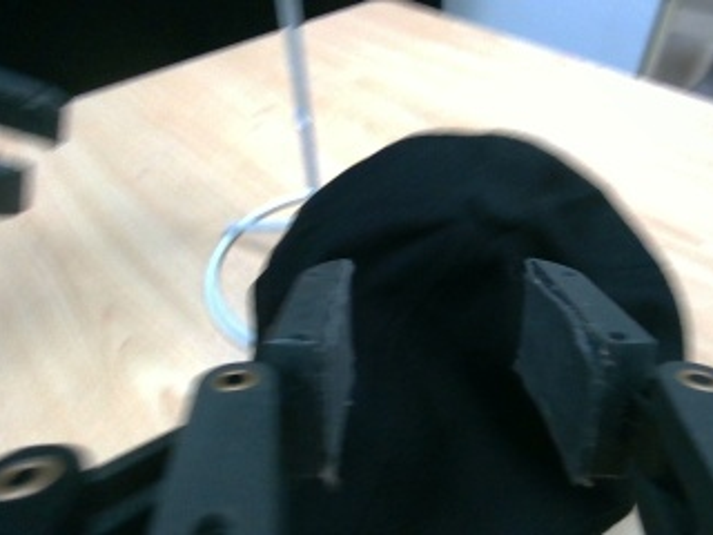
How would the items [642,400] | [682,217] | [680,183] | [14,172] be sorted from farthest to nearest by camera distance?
[680,183], [682,217], [14,172], [642,400]

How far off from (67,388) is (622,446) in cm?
25.3

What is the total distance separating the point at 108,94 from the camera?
1.584 ft

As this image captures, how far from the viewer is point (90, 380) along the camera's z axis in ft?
0.813

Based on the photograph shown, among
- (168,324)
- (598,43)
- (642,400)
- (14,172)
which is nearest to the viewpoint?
(642,400)

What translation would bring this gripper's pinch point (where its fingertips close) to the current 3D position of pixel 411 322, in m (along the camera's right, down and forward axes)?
(-0.002, 0.010, 0.033)

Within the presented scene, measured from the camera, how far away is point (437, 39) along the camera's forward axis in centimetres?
52.4

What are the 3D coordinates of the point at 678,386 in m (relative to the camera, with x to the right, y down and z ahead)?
(0.041, 0.015, 0.059)

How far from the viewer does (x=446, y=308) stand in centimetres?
14.5

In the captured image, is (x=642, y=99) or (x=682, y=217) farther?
(x=642, y=99)

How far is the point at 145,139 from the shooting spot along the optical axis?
0.414m

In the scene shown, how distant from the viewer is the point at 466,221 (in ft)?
0.525

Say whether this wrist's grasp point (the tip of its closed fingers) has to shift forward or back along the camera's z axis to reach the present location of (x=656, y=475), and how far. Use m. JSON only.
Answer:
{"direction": "back", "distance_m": 0.052}

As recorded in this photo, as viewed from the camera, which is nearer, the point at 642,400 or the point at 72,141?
the point at 642,400

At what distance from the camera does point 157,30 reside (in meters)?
0.796

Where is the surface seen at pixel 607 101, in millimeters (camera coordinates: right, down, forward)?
(220, -146, 406)

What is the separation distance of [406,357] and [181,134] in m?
0.349

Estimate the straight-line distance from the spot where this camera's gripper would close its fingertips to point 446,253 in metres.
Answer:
0.044

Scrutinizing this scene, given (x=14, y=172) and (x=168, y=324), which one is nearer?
(x=14, y=172)

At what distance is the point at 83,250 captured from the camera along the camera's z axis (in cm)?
31.9

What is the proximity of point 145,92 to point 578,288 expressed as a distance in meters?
0.492

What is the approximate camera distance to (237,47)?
543 millimetres

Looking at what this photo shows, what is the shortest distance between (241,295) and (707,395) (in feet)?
0.811

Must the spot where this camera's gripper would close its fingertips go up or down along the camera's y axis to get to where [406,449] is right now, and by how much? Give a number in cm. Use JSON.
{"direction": "down", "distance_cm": 3.8}

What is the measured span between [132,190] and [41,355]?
0.143 meters

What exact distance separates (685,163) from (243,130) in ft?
1.131

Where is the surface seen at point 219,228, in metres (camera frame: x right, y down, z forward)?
(-0.088, -0.025, 0.323)
